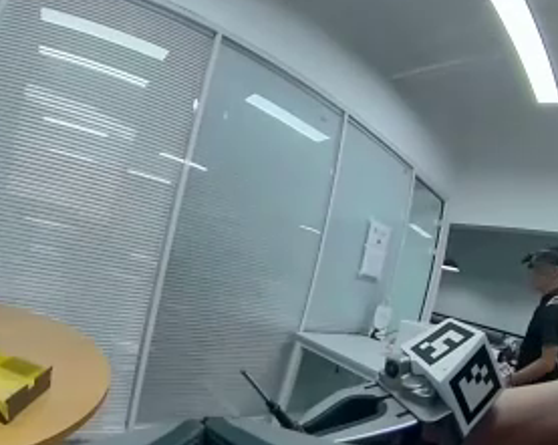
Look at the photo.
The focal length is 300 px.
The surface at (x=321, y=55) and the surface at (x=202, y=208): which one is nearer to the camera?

The surface at (x=202, y=208).

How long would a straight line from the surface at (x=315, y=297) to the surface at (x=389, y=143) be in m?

Approximately 1.49 m.

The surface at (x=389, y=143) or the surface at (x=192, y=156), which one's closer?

The surface at (x=192, y=156).

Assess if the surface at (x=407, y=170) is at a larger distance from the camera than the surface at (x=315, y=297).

Yes.

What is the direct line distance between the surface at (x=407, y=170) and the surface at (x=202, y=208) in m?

Approximately 2.18 m.

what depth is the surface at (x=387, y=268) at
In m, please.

Approximately 2.80 m.

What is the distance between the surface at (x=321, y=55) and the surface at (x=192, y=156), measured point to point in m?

Approximately 1.35 m.

